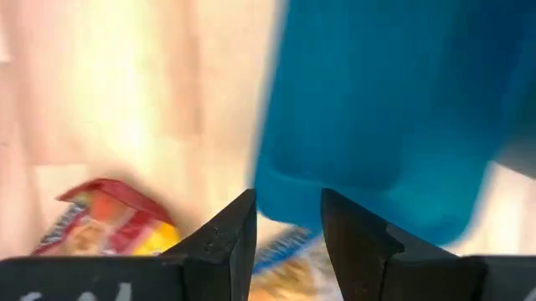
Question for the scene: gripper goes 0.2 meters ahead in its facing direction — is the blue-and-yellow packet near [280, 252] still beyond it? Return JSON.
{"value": false}
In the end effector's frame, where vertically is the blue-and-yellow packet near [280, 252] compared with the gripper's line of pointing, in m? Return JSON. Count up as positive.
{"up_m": -0.098}
